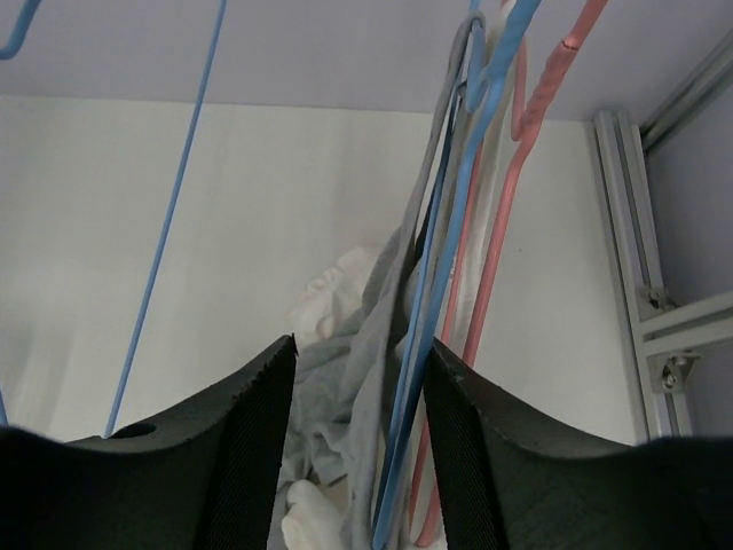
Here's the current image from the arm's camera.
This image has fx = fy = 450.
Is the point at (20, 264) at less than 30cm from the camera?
No.

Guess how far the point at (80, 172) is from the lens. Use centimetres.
60.8cm.

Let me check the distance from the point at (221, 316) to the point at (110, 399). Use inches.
6.1in.

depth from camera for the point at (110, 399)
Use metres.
0.517m.

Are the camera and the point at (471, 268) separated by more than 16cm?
Yes.

